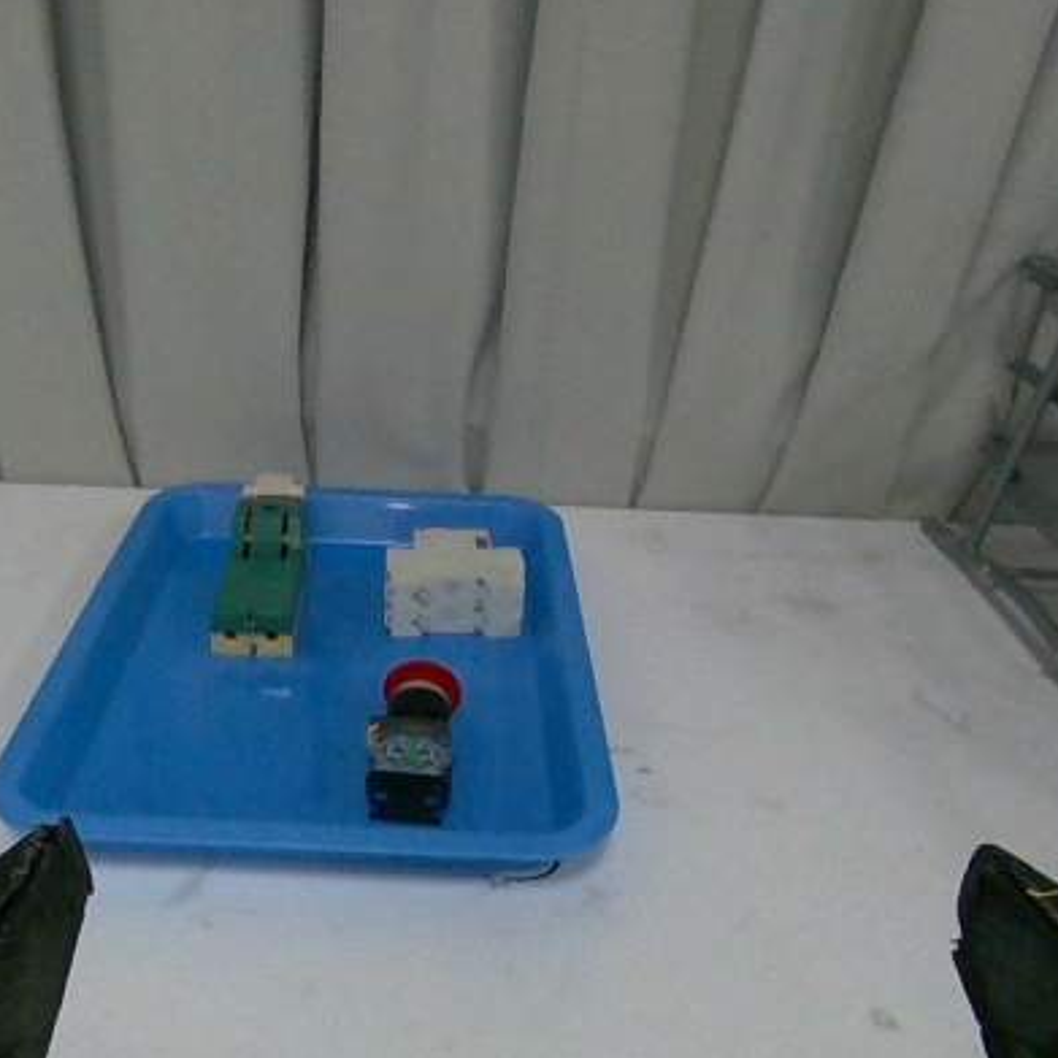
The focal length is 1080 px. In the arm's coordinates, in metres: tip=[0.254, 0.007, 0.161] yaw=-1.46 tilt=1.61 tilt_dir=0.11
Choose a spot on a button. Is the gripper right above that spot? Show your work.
Button: at (415, 740)
Where the gripper would land: below the image
Gap right in the image ≈ 0.003 m
Gap up in the image ≈ 0.315 m
Image right, in the arm's axes = (cos(yaw), sin(yaw)) = (cos(-1.46), sin(-1.46)) = (0.111, -0.994)
Image up, in the arm's axes = (-sin(yaw), cos(yaw)) = (0.994, 0.111)
Move = gap right × image right + gap up × image up = 0.003 × (0.111, -0.994) + 0.315 × (0.994, 0.111) = (0.313, 0.032) m
New position = tip + move = (0.254, 0.007) + (0.313, 0.032) = (0.567, 0.039) m
Length of the move = √(0.313² + 0.032²) = 0.315 m
Lined up (within 0.02 m)? 0.315 ≥ 0.02, so no
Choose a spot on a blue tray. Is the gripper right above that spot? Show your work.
Blue tray: at (166, 726)
Where the gripper would land: below the image
Gap right in the image ≈ -0.118 m
Gap up in the image ≈ 0.362 m
Image right, in the arm's axes = (cos(yaw), sin(yaw)) = (cos(-1.46), sin(-1.46)) = (0.111, -0.994)
Image up, in the arm's axes = (-sin(yaw), cos(yaw)) = (0.994, 0.111)
Move = gap right × image right + gap up × image up = -0.118 × (0.111, -0.994) + 0.362 × (0.994, 0.111) = (0.347, 0.157) m
New position = tip + move = (0.254, 0.007) + (0.347, 0.157) = (0.601, 0.164) m
Length of the move = √(0.347² + 0.157²) = 0.381 m
Lined up (within 0.02 m)? 0.381 ≥ 0.02, so no
